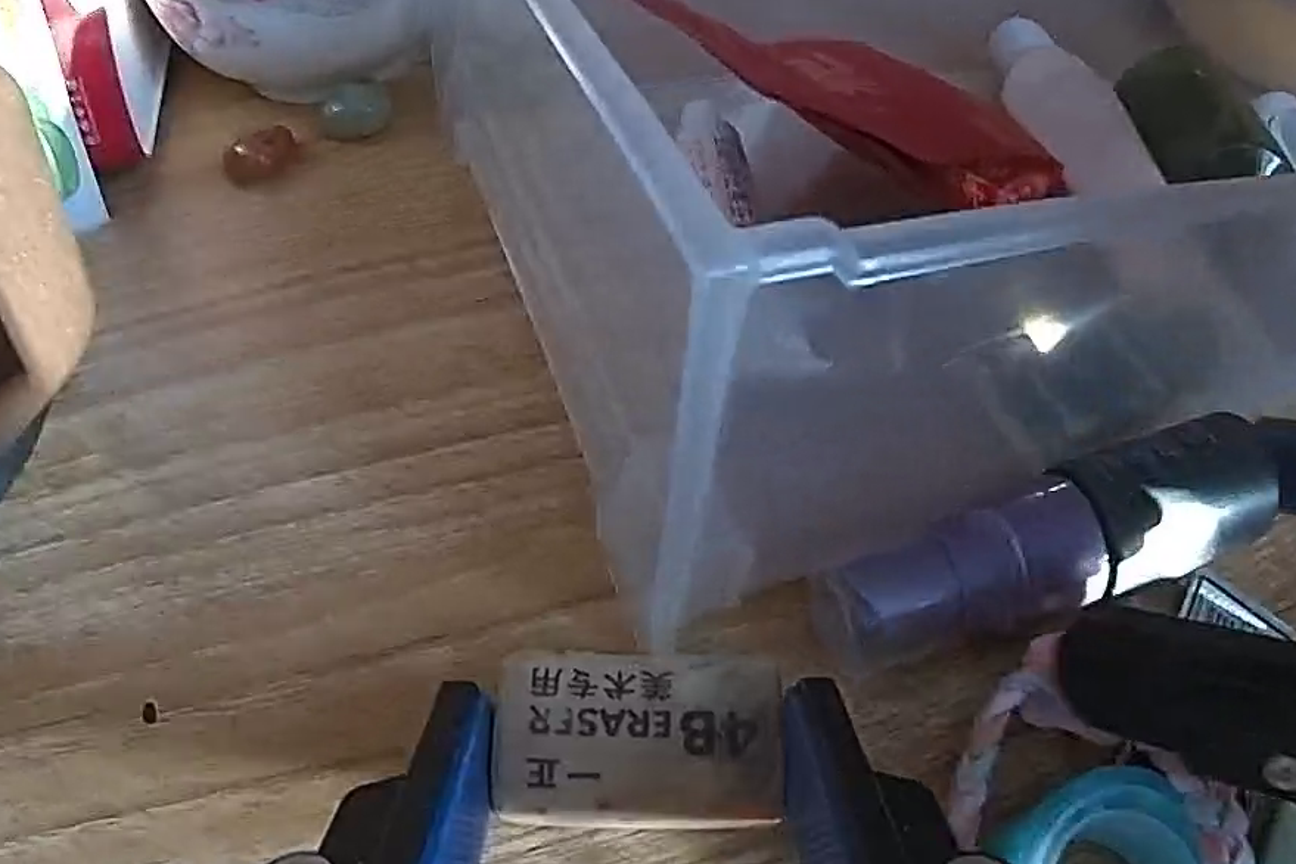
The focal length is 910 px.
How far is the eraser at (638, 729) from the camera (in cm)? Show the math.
Actual span ≈ 2.3 cm
Edges: (636, 823), (641, 655)
Apparent span = √((641 − 636)² + (823 − 655)²) = 168 px
Distance from the camera = focal length × actual span / apparent span = 910 × 2.3 / 168 = 12.5 cm
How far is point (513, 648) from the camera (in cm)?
13.8
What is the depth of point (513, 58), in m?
0.123
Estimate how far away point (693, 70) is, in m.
0.231
